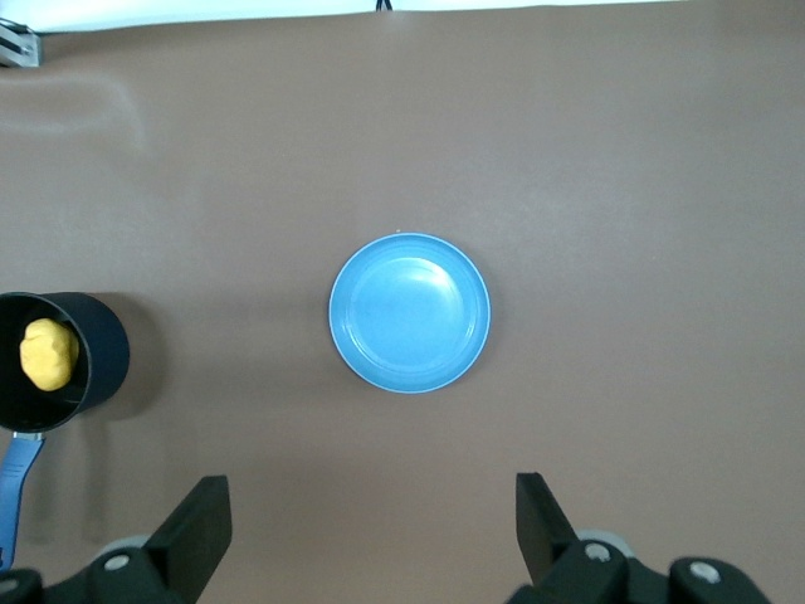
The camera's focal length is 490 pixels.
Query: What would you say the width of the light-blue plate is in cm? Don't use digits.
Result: twenty centimetres
